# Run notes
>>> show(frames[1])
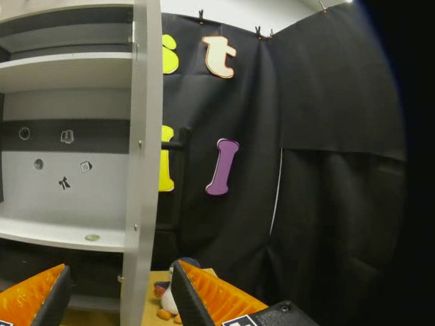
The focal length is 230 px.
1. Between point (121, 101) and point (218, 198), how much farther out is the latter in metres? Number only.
0.504
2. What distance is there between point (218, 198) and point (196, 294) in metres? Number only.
1.005
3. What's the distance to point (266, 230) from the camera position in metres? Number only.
1.214
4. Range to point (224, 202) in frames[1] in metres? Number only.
1.116
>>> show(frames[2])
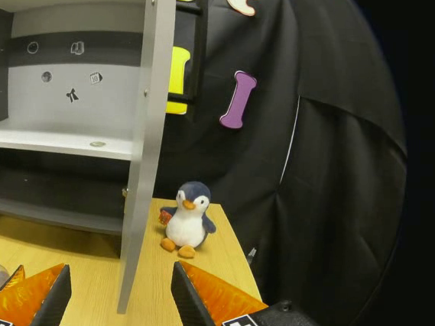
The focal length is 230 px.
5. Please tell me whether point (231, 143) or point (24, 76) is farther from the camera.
point (231, 143)
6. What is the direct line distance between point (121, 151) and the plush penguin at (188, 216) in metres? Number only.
0.284
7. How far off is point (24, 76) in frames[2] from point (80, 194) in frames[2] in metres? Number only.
0.444
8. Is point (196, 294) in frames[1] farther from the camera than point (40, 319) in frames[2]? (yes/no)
yes
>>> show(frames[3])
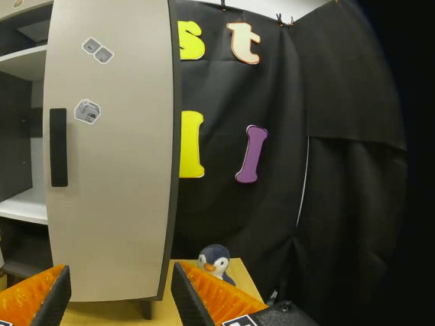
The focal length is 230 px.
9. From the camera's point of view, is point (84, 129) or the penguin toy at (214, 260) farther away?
penguin toy at (214, 260)
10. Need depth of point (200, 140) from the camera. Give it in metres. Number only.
0.997
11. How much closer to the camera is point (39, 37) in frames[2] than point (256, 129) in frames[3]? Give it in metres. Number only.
0.646
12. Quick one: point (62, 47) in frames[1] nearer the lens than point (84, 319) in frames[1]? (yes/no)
no
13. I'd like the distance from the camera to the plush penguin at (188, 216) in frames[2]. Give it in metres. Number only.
0.586
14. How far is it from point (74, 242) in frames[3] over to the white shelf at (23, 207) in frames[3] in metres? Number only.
0.240
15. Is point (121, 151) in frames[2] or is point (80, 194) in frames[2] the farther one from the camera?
point (80, 194) in frames[2]
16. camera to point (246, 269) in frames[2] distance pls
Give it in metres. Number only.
0.604
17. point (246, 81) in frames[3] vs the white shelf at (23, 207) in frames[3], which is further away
point (246, 81) in frames[3]
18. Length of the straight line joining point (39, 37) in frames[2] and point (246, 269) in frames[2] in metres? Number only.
0.966
